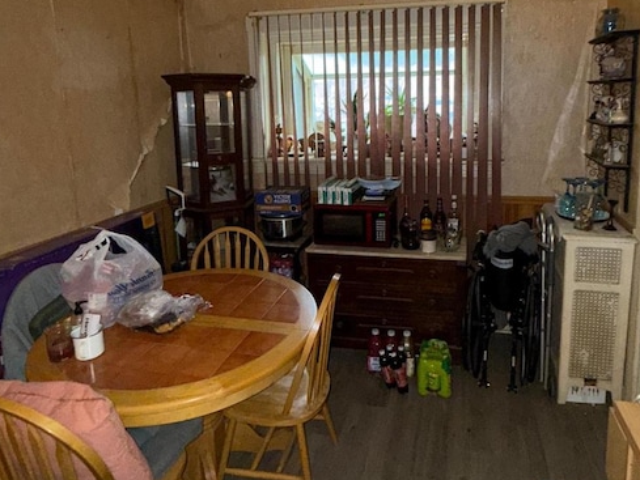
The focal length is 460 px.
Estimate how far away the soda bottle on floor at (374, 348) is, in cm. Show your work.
Edge pixels: (376, 327), (373, 373)
Real size ≈ 28.7 cm
Apparent size = √((376 − 373)² + (373 − 327)²) = 46 px
Depth = focal length × real size / apparent size = 460 × 28.7 / 46 = 287.0 cm
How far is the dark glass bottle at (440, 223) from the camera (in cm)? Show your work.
Edge pixels: (440, 197), (440, 244)
Real size ≈ 33.7 cm
Apparent size = 244 − 197 = 47 px
Depth = focal length × real size / apparent size = 460 × 33.7 / 47 = 329.8 cm
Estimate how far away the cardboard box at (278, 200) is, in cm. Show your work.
Edge pixels: (254, 200), (309, 200)
Real size ≈ 39.1 cm
Apparent size = 309 − 254 = 55 px
Depth = focal length × real size / apparent size = 460 × 39.1 / 55 = 327.0 cm
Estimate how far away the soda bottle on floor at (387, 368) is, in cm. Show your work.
Edge pixels: (389, 342), (388, 388)
Real size ≈ 27.9 cm
Apparent size = √((389 − 388)² + (388 − 342)²) = 46 px
Depth = focal length × real size / apparent size = 460 × 27.9 / 46 = 279.0 cm
